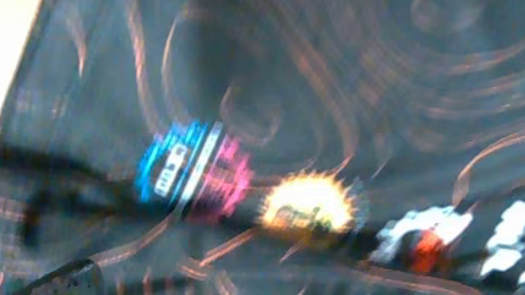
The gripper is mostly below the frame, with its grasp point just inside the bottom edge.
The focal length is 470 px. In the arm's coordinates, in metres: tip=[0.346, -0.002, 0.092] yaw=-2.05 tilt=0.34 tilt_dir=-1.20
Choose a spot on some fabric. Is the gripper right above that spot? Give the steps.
Fabric: at (402, 74)
Where the gripper would land: (271, 147)
Offset right in the picture: about 0.056 m
Offset up in the picture: about 0.029 m
Picture right, in the arm's axes = (cos(yaw), sin(yaw)) = (cos(-2.05), sin(-2.05)) = (-0.461, -0.887)
Picture up, in the arm's axes = (-sin(yaw), cos(yaw)) = (0.887, -0.461)
Move = offset right * picture right + offset up * picture up = 0.056 * (-0.461, -0.887) + 0.029 * (0.887, -0.461) = (0.000, -0.063) m
Target = tip + move = (0.346, -0.002) + (0.000, -0.063) = (0.346, -0.065) m
Distance to move = sqrt(0.000^2 + (-0.063)^2) = 0.063 m
Lined up (within 0.02 m)? 0.063 >= 0.02, so no
